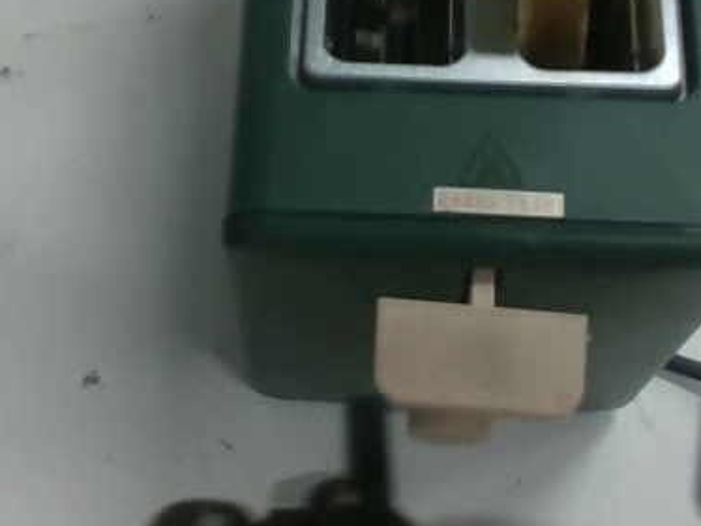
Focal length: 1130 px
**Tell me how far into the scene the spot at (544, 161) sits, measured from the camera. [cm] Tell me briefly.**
Approximately 26.6 centimetres.

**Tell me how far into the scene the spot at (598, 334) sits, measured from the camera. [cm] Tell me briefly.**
Approximately 31.4 centimetres.

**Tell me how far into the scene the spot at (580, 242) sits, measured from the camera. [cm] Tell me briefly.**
Approximately 26.2 centimetres.

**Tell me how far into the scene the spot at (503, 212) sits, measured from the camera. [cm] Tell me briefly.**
Approximately 26.2 centimetres.

